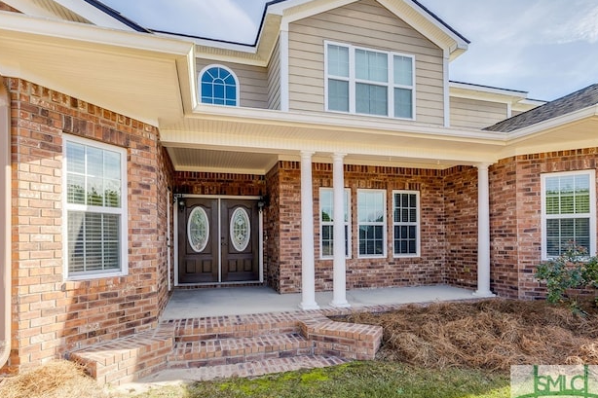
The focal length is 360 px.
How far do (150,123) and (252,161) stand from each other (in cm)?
285

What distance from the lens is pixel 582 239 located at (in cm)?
623

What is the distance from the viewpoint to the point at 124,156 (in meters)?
4.38

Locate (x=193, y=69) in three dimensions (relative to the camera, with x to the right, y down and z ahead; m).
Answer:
(-1.07, -1.31, 3.62)

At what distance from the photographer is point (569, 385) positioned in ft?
11.7

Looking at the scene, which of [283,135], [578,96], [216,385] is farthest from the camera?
[578,96]

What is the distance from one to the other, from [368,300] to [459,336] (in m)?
2.00

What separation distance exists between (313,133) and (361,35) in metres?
2.76

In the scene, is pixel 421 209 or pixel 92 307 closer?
pixel 92 307

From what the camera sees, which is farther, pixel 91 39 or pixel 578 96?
pixel 578 96

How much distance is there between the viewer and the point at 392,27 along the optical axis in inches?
280

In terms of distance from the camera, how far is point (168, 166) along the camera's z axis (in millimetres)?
6532

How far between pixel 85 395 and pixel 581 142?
7750 millimetres

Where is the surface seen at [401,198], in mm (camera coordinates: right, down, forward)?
(2331, -23, 8125)

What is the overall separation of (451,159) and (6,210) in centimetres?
646

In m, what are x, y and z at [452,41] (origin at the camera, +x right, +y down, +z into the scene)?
(3.13, -3.22, 7.32)

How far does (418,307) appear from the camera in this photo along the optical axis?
5.75 meters

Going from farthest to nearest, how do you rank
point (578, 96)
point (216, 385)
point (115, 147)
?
point (578, 96) > point (115, 147) > point (216, 385)

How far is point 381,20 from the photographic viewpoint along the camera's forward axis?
7055 millimetres

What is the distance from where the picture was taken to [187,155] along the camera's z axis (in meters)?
6.70

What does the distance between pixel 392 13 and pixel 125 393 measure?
753cm

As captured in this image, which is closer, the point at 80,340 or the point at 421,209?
the point at 80,340

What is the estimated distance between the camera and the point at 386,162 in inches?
296
